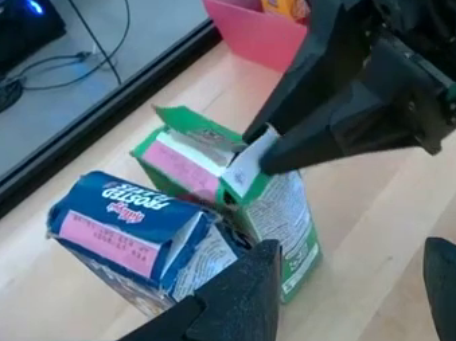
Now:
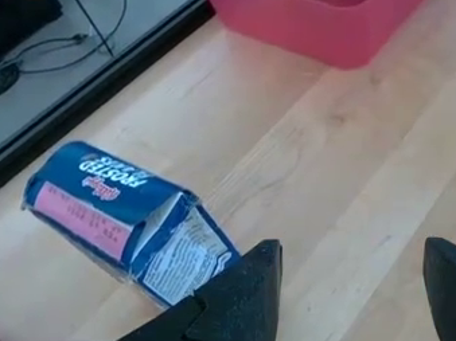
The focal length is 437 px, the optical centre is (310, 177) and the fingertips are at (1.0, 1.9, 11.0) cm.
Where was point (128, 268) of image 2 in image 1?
[158, 284]
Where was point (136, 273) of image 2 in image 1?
[166, 288]
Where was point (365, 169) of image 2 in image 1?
[367, 192]
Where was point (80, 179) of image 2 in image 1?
[104, 205]
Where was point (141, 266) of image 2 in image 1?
[170, 282]
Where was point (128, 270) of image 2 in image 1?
[158, 286]
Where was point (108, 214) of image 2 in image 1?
[135, 236]
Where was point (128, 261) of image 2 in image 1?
[158, 277]
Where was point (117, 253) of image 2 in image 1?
[146, 271]
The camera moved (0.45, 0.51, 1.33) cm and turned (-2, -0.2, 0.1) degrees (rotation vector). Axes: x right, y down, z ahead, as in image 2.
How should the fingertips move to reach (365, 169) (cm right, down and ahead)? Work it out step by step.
Same point in image 1: (367, 192)
Lens distortion: small
With the camera's turn undone = (367, 192) rotated by (2, 0.2, -0.1) degrees = (369, 177)
Parallax in y = 177 − 169 = 8 px, too small to triangulate
Depth by eye ≈ 31.2 cm
Right of the camera = (x − centre x) × depth ÷ focal length = (365 − 310) × 31.2 ÷ 437 = 3.9 cm
Down from the camera = (y − centre y) × depth ÷ focal length = (169 − 177) × 31.2 ÷ 437 = -0.6 cm
From the fingertips = (right, down, depth) − fingertips = (3.9, -0.6, 31.2) − (1.0, 1.9, 11.0) = (2.9, -2.5, 20.2) cm
Would the fingertips close on that exact spot? no
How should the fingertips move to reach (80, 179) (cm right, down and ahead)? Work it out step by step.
Same point in image 1: (104, 205)
Lens distortion: small
With the camera's turn undone = (104, 205) rotated by (2, 0.2, -0.1) degrees = (106, 190)
Parallax in x = 106 − 80 = 26 px
Pixels from centre = 106 − 310 = -204 px
Depth = (focal length × move right − pixels from centre × move ahead) ÷ parallax = (437 × 0.45 − (-204) × 1.33) ÷ 26 = (196.65 − (-271.32)) ÷ 26 = 467.97 ÷ 26 = 18.0 cm
Right of the camera = (x − centre x) × depth ÷ focal length = (80 − 310) × 18.0 ÷ 437 = -9.5 cm
Down from the camera = (y − centre y) × depth ÷ focal length = (179 − 177) × 18.0 ÷ 437 = 0.1 cm
From the fingertips = (right, down, depth) − fingertips = (-9.5, 0.1, 18.0) − (1.0, 1.9, 11.0) = (-10.5, -1.8, 7.0) cm
Would the fingertips close on that exact spot? no
